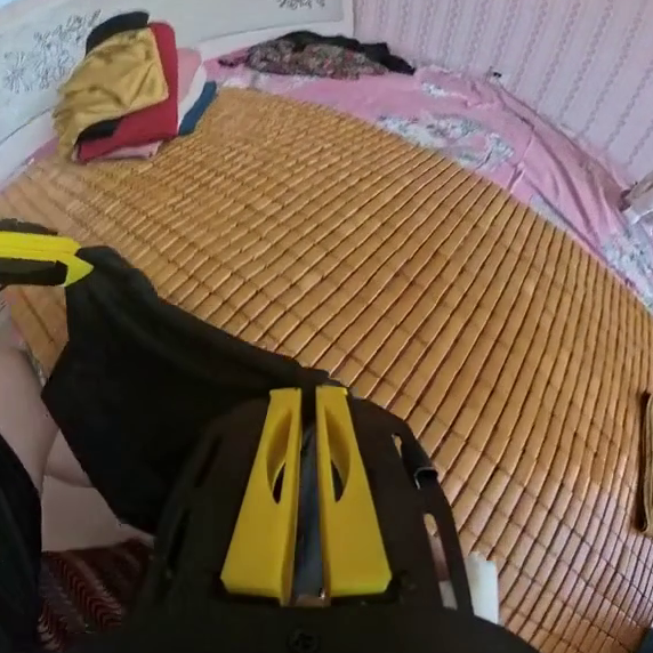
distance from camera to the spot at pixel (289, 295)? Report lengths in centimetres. 46.7 centimetres
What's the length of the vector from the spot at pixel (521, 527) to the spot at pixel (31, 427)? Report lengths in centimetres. 71.3 centimetres
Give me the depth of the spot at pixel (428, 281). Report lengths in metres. 0.512 metres
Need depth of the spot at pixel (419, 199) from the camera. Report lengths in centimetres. 63.3 centimetres
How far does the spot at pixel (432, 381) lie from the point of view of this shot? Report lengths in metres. 0.412 metres
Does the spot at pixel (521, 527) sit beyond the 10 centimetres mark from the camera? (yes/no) Yes
